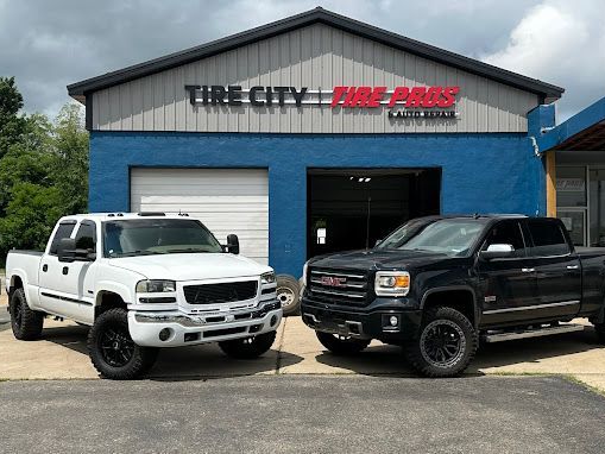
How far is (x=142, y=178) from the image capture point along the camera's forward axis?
15.5m

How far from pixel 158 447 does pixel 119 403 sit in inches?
62.3

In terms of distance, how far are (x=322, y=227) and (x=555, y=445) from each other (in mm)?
22990

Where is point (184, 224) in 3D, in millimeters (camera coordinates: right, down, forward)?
(-1725, -44, 9390)

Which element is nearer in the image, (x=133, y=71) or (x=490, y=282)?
(x=490, y=282)

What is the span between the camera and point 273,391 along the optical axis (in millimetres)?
7014

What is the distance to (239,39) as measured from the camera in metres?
15.2

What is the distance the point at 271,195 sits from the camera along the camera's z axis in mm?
15461

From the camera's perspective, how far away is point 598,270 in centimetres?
940

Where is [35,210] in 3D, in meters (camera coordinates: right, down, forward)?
(-22.06, -1.33, 53.14)

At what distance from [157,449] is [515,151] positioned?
1276 cm

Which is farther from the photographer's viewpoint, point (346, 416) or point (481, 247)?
point (481, 247)

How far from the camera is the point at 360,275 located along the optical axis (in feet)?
25.3

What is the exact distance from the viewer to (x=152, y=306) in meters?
7.40

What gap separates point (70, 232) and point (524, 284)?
656 cm

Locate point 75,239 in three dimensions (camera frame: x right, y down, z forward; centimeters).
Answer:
(-320, 18, 905)

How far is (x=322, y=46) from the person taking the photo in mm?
15492

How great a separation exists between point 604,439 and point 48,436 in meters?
4.73

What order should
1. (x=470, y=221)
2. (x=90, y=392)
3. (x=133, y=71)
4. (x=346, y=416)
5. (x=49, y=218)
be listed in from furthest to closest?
(x=49, y=218), (x=133, y=71), (x=470, y=221), (x=90, y=392), (x=346, y=416)

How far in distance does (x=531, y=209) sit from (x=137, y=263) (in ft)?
34.3

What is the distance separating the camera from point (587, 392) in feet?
22.7

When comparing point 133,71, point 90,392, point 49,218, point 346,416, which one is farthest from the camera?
point 49,218

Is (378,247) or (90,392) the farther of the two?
(378,247)
